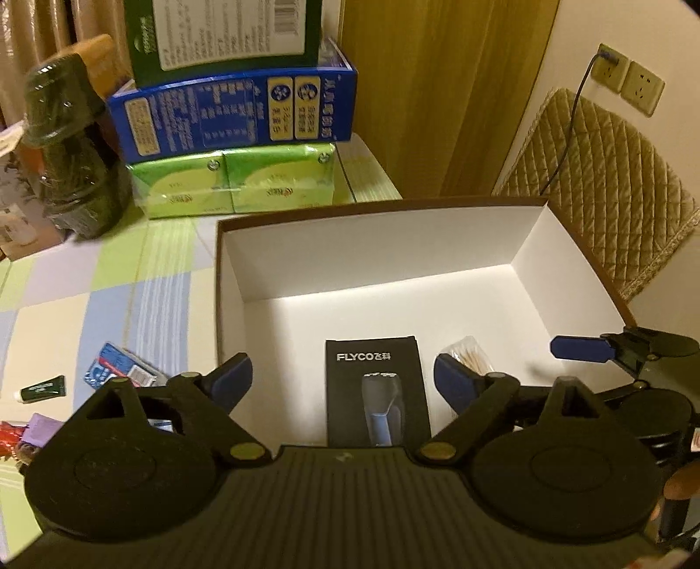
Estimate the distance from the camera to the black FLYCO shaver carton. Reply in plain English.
About 0.239 m.

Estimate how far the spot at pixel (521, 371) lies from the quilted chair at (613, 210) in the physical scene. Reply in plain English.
approx 0.415 m

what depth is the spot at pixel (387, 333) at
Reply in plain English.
That's 0.319 m.

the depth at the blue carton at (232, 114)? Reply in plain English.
0.298 m.

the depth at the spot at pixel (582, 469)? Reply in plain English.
It's 0.045 m away.

